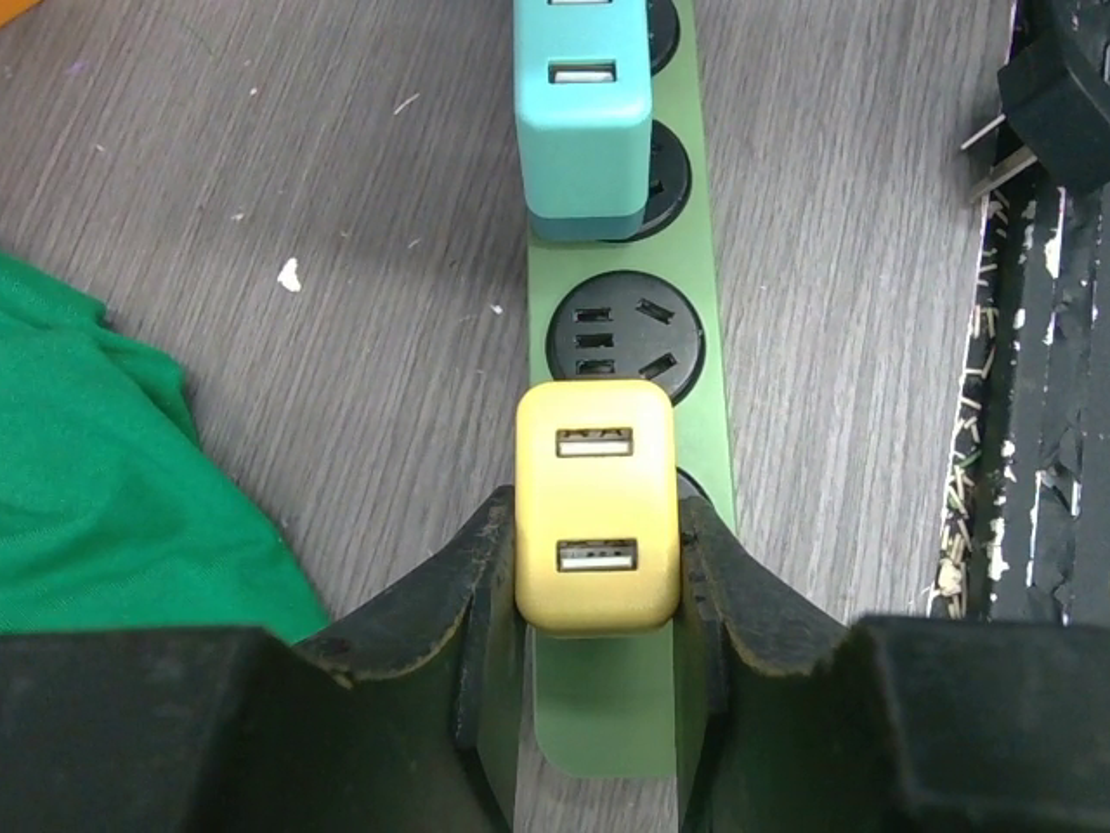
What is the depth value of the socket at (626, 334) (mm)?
The socket at (626, 334) lies at roughly 169 mm from the camera.
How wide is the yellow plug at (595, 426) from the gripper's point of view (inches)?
The width of the yellow plug at (595, 426) is 1.0 in.
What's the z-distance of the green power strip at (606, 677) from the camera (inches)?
In camera coordinates, the green power strip at (606, 677) has a depth of 5.9 in.
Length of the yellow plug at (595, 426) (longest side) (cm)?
The real-world length of the yellow plug at (595, 426) comes to approximately 4.1 cm.
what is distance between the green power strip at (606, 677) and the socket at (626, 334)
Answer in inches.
A string stretched from the green power strip at (606, 677) to the socket at (626, 334) would measure 2.9 in.
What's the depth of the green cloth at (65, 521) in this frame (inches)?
The depth of the green cloth at (65, 521) is 6.7 in.
